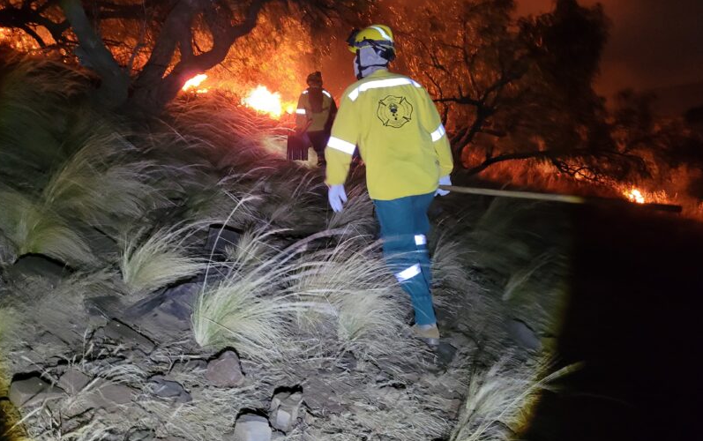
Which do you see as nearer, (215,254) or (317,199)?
(215,254)

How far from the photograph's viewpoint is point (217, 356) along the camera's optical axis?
2884 millimetres

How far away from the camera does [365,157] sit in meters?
3.75

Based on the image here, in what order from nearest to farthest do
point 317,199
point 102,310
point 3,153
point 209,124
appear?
1. point 102,310
2. point 3,153
3. point 317,199
4. point 209,124

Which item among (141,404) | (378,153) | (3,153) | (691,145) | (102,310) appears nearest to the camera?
(141,404)

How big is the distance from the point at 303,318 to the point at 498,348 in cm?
185

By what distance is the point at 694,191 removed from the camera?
57.5 ft

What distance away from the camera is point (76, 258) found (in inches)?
133

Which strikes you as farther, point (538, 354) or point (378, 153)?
point (538, 354)

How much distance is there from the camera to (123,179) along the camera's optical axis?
4.57m

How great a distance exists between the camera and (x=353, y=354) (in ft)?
11.1

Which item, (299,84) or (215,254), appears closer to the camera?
(215,254)

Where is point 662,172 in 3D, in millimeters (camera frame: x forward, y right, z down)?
(11891, 7357, -1136)

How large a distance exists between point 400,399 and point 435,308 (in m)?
1.59

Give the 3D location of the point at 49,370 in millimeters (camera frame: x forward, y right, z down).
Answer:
(2355, -1382, 690)

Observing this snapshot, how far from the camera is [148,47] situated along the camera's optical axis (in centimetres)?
983

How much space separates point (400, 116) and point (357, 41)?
2.30 feet

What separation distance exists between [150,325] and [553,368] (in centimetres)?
328

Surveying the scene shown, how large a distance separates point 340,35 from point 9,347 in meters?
9.10

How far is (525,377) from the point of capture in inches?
148

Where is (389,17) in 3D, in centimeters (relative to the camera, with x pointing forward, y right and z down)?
(1126, 84, -448)

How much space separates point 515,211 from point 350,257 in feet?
16.8

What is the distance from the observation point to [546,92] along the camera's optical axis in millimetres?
10957
